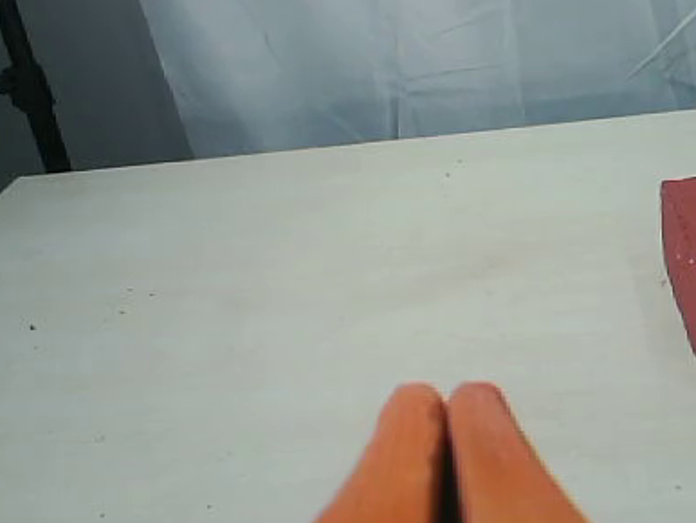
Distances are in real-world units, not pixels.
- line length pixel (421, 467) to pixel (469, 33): 65 centimeters
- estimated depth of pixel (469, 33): 70 centimeters
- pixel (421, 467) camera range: 9 centimeters
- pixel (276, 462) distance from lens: 41 centimeters
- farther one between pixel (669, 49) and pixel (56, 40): Pixel (56, 40)
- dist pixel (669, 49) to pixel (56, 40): 52 centimeters
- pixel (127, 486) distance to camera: 42 centimeters
